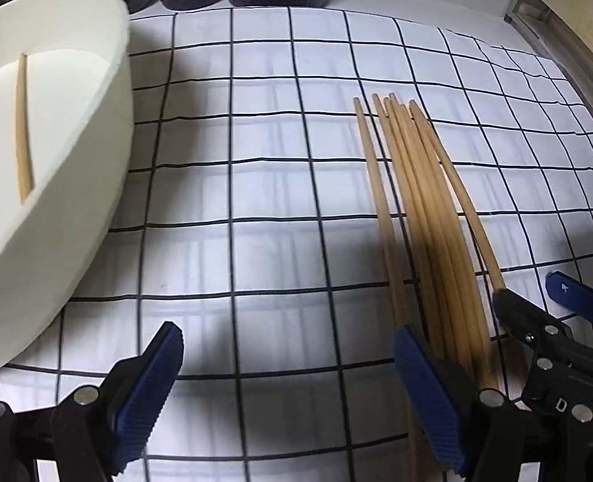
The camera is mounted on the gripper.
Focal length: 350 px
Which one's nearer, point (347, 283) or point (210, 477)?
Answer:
Point (210, 477).
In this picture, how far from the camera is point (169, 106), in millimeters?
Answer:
210mm.
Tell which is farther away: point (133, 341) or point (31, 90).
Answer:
Point (31, 90).
